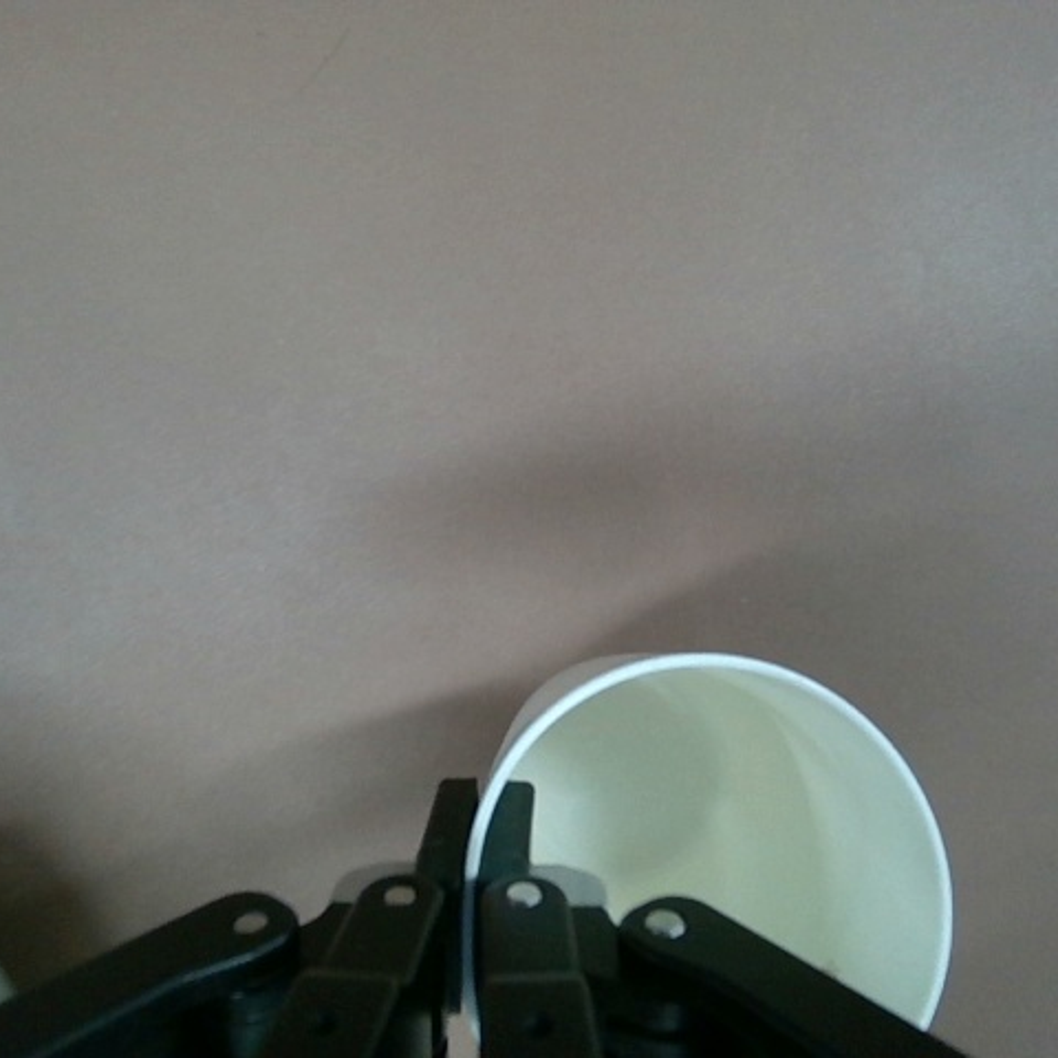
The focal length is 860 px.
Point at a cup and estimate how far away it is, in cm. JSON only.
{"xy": [717, 781], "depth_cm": 20.9}
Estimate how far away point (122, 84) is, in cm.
23.8
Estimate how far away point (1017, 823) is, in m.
0.26
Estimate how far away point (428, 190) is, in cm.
24.4
